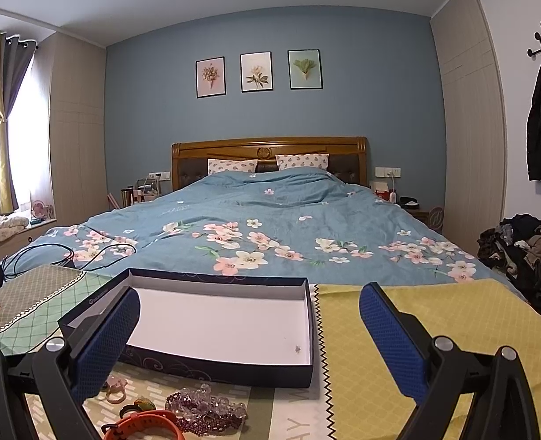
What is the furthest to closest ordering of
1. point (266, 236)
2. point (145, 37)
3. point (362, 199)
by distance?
1. point (145, 37)
2. point (362, 199)
3. point (266, 236)

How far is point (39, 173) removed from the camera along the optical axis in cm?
187.0

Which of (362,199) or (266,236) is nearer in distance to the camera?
(266,236)

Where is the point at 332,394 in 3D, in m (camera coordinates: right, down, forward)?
(0.061, 0.163, 0.211)

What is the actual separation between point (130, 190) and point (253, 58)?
5.810 feet

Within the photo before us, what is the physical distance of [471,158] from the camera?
5.750ft

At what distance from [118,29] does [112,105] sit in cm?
90.2

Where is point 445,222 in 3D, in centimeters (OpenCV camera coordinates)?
(173.7, 3.5, 227.7)

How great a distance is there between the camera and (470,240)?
1.810 m

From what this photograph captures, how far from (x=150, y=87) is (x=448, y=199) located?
3.227 metres

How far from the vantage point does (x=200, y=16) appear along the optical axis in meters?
2.131

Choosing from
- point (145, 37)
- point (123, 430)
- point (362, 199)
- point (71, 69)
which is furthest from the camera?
point (145, 37)

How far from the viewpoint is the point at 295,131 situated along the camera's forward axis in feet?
7.722

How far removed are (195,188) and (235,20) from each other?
178.5 centimetres

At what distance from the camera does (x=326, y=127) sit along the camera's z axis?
2.309 metres

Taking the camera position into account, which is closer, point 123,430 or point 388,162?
point 123,430

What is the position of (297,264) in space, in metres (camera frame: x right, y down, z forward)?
(0.071, 0.116, 0.703)

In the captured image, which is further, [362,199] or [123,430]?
[362,199]

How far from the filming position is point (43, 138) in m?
1.784

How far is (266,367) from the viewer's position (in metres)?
0.219

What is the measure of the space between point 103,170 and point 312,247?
9.009 ft

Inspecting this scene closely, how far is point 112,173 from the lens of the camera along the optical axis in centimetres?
267.8

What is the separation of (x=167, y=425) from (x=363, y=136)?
98.26 inches
